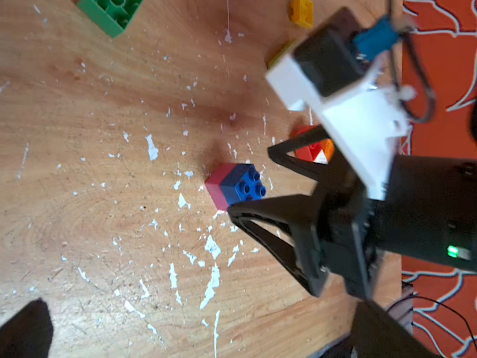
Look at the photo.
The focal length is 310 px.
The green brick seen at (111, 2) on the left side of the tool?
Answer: Yes.
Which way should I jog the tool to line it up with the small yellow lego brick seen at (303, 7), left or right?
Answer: Right.
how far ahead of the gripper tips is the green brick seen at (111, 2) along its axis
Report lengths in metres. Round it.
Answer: About 0.17 m.
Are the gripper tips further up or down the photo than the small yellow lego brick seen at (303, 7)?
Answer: Down.
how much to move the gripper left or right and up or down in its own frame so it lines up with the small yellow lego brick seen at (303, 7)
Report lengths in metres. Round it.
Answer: Right: 0.13 m, then up: 0.05 m.
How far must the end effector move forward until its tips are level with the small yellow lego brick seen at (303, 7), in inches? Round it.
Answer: About 14 in.
